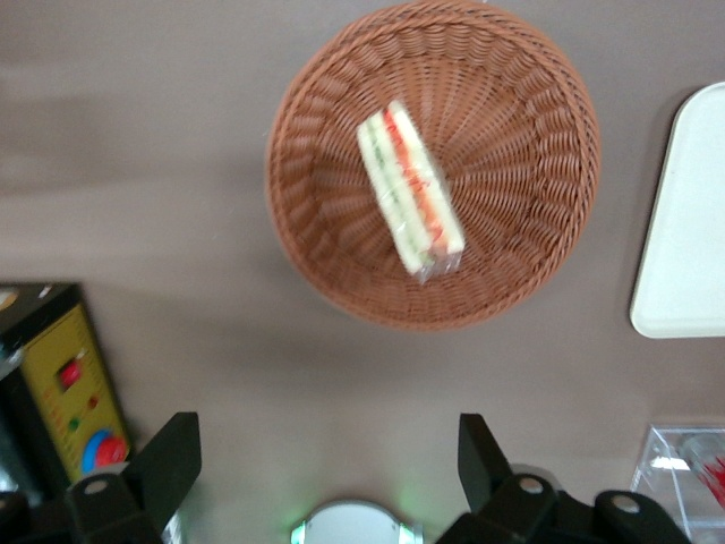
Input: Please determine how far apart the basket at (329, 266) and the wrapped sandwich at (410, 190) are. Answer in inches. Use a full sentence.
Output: The basket at (329, 266) and the wrapped sandwich at (410, 190) sit about 5 in from each other.
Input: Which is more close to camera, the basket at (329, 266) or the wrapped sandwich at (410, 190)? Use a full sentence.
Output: Of the basket at (329, 266) and the wrapped sandwich at (410, 190), nearest the camera position is the wrapped sandwich.
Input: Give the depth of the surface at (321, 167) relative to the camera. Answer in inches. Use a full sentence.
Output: By my estimate, the surface at (321, 167) is 17 in from the camera.
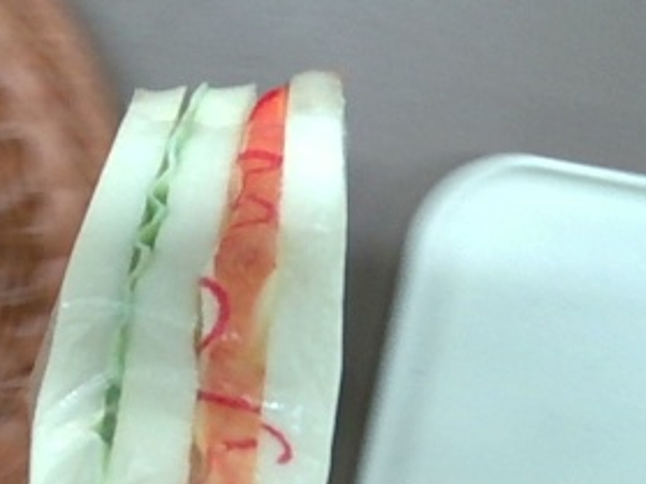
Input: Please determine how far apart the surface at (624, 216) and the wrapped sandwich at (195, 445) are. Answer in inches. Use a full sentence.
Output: The surface at (624, 216) and the wrapped sandwich at (195, 445) sit about 9 in from each other.
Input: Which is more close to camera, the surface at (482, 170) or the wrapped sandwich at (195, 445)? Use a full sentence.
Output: Of the surface at (482, 170) and the wrapped sandwich at (195, 445), nearest the camera position is the wrapped sandwich at (195, 445).
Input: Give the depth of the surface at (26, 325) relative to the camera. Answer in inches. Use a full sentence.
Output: By my estimate, the surface at (26, 325) is 12 in from the camera.
